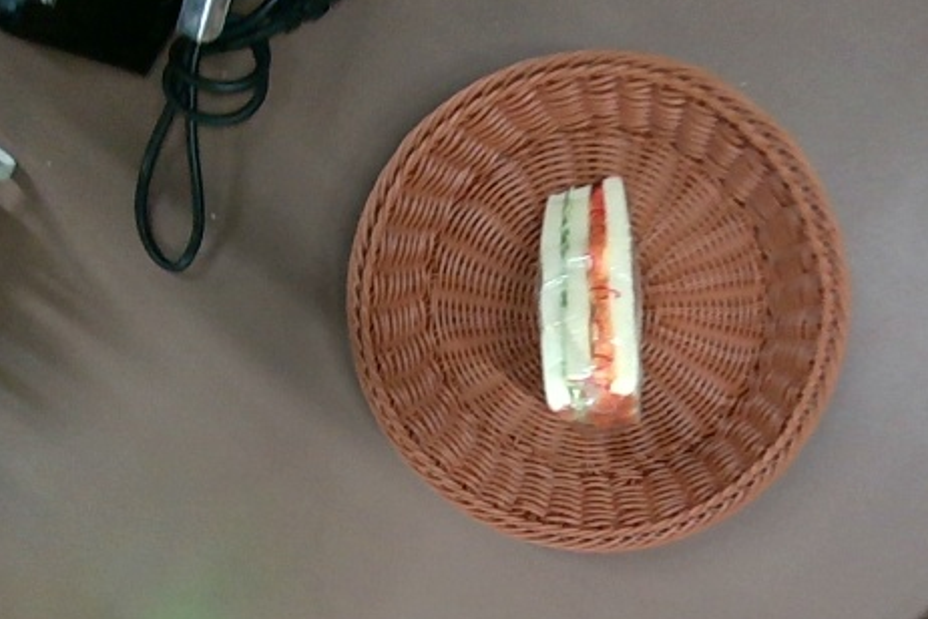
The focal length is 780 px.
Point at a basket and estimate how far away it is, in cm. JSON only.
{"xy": [465, 322], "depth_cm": 50.8}
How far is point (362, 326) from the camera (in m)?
0.47
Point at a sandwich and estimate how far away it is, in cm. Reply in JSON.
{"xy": [587, 298], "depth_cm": 41.9}
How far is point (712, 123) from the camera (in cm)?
43.7
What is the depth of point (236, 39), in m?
0.48
